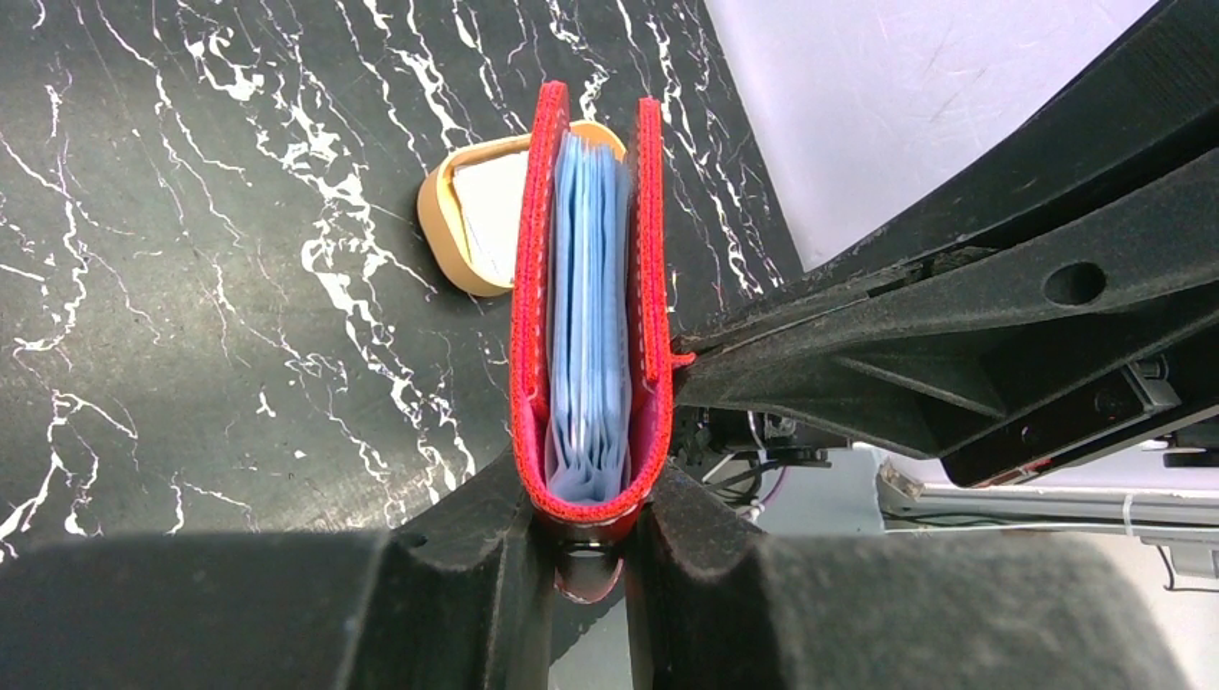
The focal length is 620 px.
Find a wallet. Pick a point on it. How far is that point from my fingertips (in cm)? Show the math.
Where the fingertips would meet: at (588, 425), depth ≈ 14.9 cm
Wallet: at (590, 358), depth ≈ 8.7 cm
Ahead = object depth - fingertip depth = 8.7 - 14.9 = -6.2 cm
Right of the fingertips ≈ 0.1 cm
Down from the fingertips ≈ -1.7 cm
Straight-line distance = √(ahead² + right² + down²) = √((-6.2)² + 0.1² + (-1.7)²) = 6.4 cm
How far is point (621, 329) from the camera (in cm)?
9.1
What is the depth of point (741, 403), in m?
0.15
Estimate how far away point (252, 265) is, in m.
0.37
